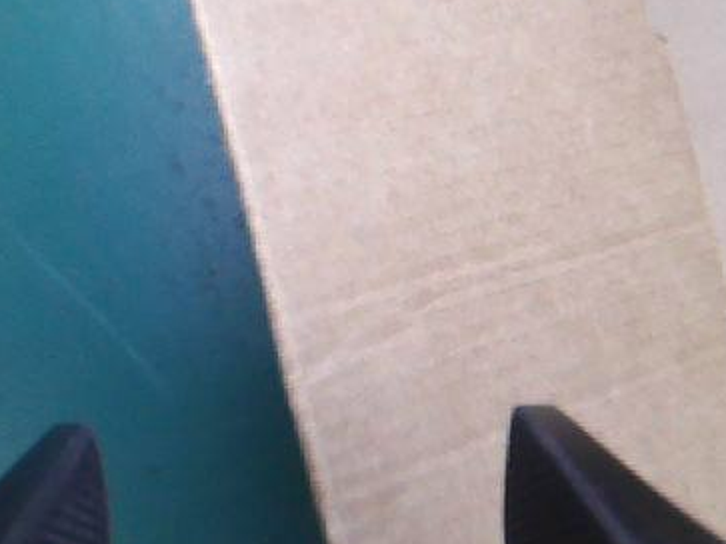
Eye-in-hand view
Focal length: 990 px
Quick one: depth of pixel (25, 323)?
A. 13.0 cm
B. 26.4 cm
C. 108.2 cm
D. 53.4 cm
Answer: B. 26.4 cm
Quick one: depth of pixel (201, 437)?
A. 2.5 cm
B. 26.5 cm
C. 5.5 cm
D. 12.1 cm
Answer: B. 26.5 cm
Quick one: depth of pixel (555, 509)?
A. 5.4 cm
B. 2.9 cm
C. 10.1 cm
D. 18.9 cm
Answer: C. 10.1 cm
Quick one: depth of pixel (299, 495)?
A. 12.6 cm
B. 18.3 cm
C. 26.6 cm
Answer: C. 26.6 cm
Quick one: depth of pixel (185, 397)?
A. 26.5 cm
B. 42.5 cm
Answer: A. 26.5 cm
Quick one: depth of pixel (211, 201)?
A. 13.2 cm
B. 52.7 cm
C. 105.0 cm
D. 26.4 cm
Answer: D. 26.4 cm
